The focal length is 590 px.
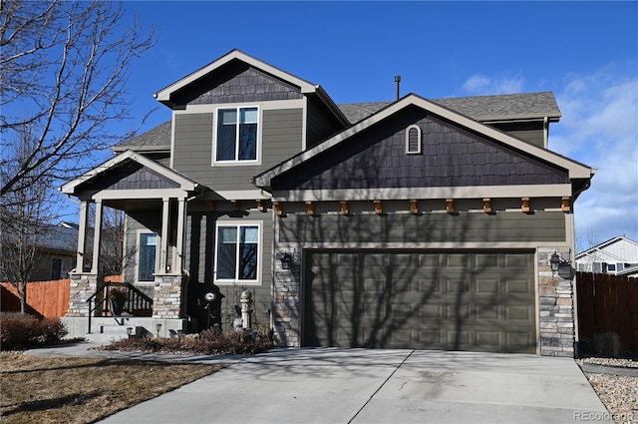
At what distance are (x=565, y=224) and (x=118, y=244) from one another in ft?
72.1

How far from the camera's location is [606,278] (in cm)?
1451

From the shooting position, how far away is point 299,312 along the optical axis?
518 inches

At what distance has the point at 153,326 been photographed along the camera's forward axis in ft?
47.9

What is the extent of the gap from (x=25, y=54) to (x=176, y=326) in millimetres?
7742

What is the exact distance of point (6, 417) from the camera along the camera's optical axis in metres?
7.35

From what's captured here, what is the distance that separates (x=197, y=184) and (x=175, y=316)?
3331 mm

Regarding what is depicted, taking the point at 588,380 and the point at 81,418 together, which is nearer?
the point at 81,418

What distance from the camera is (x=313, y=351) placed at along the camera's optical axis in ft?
40.9

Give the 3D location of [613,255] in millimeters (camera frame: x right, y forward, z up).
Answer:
(23800, 48000, -3544)

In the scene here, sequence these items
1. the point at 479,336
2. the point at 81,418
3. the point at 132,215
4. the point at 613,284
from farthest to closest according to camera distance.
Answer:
the point at 132,215 > the point at 613,284 > the point at 479,336 > the point at 81,418

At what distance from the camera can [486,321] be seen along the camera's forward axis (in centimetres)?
1223

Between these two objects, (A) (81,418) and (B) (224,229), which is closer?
(A) (81,418)

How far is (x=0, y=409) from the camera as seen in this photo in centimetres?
774

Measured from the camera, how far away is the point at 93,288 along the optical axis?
1505 centimetres

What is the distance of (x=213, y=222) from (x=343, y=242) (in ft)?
13.5

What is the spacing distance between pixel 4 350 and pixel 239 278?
18.0ft

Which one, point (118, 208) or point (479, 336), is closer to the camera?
point (479, 336)

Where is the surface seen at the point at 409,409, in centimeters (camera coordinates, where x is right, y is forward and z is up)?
(114, 752, -250)

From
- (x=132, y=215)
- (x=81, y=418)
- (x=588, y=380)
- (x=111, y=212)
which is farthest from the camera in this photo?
(x=111, y=212)

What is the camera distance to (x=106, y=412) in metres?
7.54

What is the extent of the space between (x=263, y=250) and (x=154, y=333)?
11.0 feet

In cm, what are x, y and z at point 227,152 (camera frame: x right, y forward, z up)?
(-243, 1582, 159)
